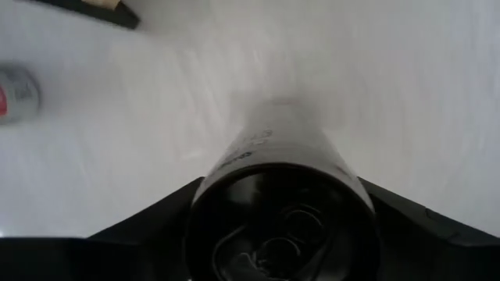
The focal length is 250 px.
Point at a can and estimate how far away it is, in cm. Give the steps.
Position in the image: (282, 225)
Edges: (197, 191), (364, 190)
Apparent size = sqrt((364 - 197)^2 + (191 - 190)^2) = 167 px
Real size ≈ 4.9 cm
Depth = focal length * real size / apparent size = 250 * 4.9 / 167 = 7.3 cm
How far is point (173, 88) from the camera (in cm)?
21.6
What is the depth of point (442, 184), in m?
0.21
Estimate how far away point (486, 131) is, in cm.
19.8
